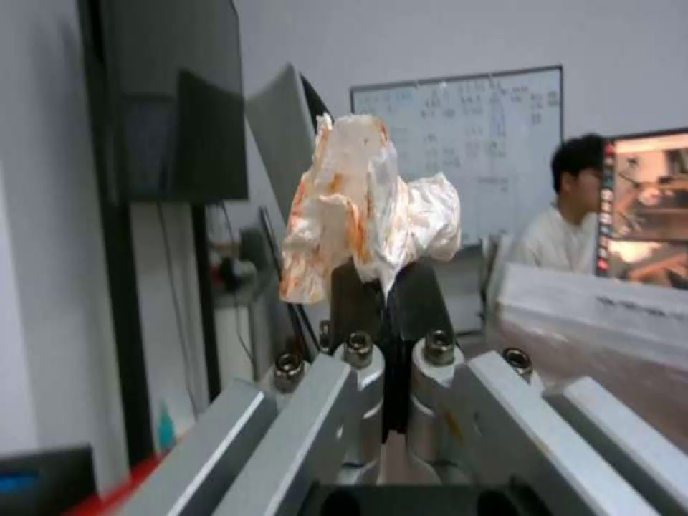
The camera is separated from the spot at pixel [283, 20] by 248 centimeters.
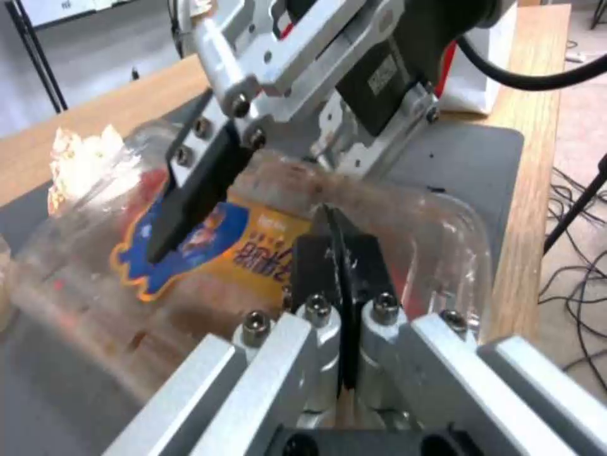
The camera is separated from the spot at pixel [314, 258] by 11 centimeters.
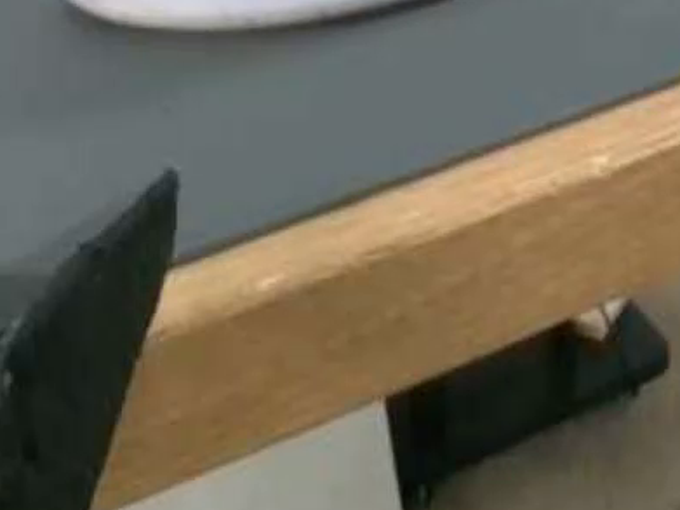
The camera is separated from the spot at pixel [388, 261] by 14 centimeters.
